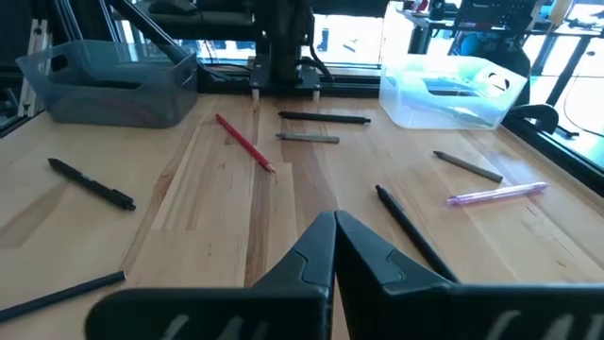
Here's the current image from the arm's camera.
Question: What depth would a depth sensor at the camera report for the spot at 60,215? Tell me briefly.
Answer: Somewhere near 27.8 centimetres.

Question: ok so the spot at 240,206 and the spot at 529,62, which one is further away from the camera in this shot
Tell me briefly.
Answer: the spot at 529,62

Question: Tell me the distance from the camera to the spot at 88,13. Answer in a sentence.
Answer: The camera is 48.8 centimetres from the spot at 88,13.

